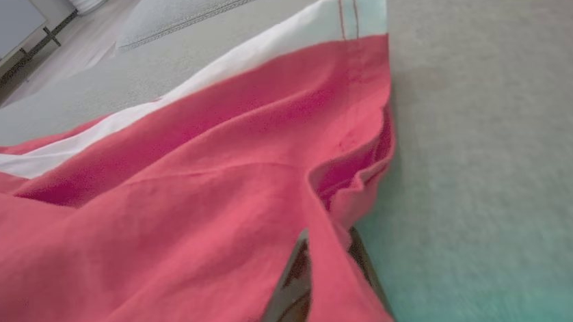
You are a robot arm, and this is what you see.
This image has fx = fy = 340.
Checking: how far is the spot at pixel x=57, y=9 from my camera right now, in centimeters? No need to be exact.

312 cm

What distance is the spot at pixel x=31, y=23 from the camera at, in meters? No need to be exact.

2.50 m

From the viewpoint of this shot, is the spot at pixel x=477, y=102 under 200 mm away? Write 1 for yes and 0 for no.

1

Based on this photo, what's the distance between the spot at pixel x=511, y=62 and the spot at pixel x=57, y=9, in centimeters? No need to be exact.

377 cm

